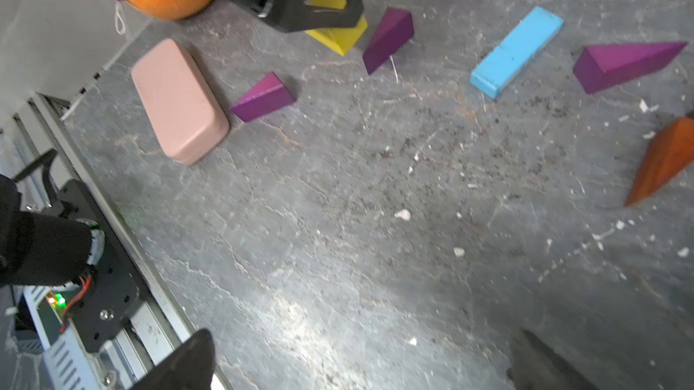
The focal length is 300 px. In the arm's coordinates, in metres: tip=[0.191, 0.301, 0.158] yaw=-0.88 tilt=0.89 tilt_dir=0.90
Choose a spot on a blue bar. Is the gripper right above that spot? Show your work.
Blue bar: pixel (539, 26)
Where the gripper would land: (417, 322)
Error right in the image ≈ 0.123 m
Error up in the image ≈ 0.228 m
Image right, in the arm's axes = (cos(yaw), sin(yaw)) = (cos(-0.88), sin(-0.88)) = (0.637, -0.771)
Image up, in the arm's axes = (-sin(yaw), cos(yaw)) = (0.771, 0.637)
Move = error right * image right + error up * image up = 0.123 * (0.637, -0.771) + 0.228 * (0.771, 0.637) = (0.254, 0.050) m
Target = tip + move = (0.191, 0.301) + (0.254, 0.050) = (0.445, 0.351) m
Distance to move = sqrt(0.254^2 + 0.050^2) = 0.259 m
Lined up (within 0.02 m)? 0.259 >= 0.02, so no
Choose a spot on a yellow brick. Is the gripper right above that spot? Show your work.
Yellow brick: pixel (340, 39)
Where the gripper would land: (417, 322)
Error right in the image ≈ -0.036 m
Error up in the image ≈ 0.174 m
Image right, in the arm's axes = (cos(yaw), sin(yaw)) = (cos(-0.88), sin(-0.88)) = (0.637, -0.771)
Image up, in the arm's axes = (-sin(yaw), cos(yaw)) = (0.771, 0.637)
Move = error right * image right + error up * image up = -0.036 * (0.637, -0.771) + 0.174 * (0.771, 0.637) = (0.111, 0.139) m
Target = tip + move = (0.191, 0.301) + (0.111, 0.139) = (0.302, 0.440) m
Distance to move = sqrt(0.111^2 + 0.139^2) = 0.178 m
Lined up (within 0.02 m)? 0.178 >= 0.02, so no
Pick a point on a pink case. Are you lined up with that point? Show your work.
Pink case: pixel (189, 121)
Where the gripper would land: (417, 322)
Error right in the image ≈ -0.228 m
Error up in the image ≈ 0.178 m
Image right, in the arm's axes = (cos(yaw), sin(yaw)) = (cos(-0.88), sin(-0.88)) = (0.637, -0.771)
Image up, in the arm's axes = (-sin(yaw), cos(yaw)) = (0.771, 0.637)
Move = error right * image right + error up * image up = -0.228 * (0.637, -0.771) + 0.178 * (0.771, 0.637) = (-0.008, 0.289) m
Target = tip + move = (0.191, 0.301) + (-0.008, 0.289) = (0.183, 0.590) m
Distance to move = sqrt((-0.008)^2 + 0.289^2) = 0.289 m
Lined up (within 0.02 m)? 0.289 >= 0.02, so no
